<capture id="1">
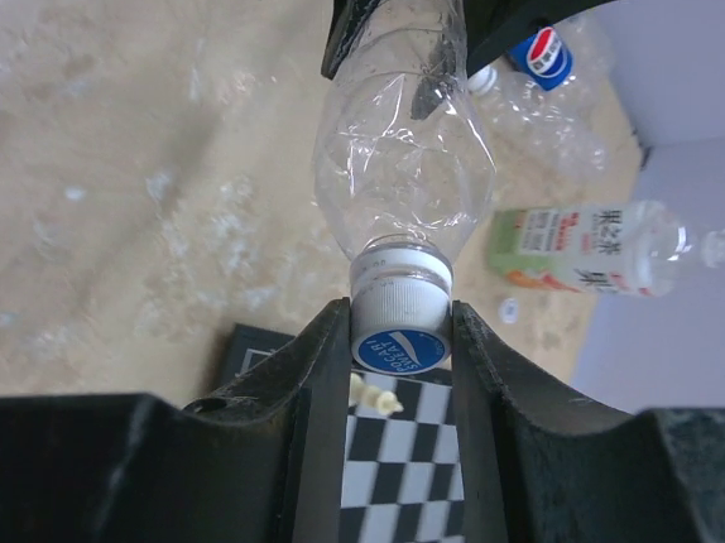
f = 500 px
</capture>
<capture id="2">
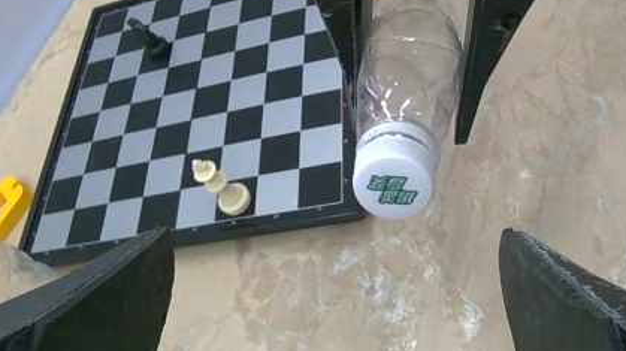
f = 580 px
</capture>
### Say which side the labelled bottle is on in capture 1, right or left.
Right

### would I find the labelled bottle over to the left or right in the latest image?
Right

